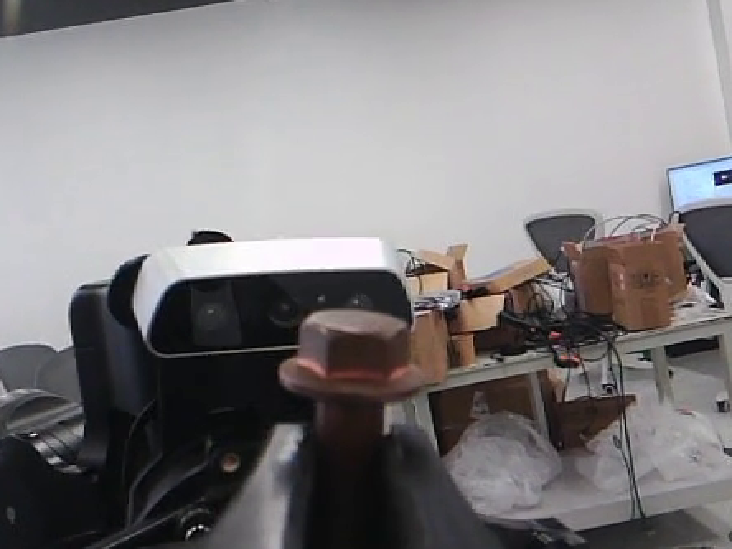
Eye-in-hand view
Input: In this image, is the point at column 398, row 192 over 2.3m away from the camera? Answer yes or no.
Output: Yes
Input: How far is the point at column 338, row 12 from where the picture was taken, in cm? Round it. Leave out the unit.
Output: 382
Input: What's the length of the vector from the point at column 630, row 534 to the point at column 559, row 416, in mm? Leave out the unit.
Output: 404
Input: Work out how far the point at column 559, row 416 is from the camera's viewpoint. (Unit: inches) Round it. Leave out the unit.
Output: 104
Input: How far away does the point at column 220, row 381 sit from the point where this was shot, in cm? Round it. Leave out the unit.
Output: 19
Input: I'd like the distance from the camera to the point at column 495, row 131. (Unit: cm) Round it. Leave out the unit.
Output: 394
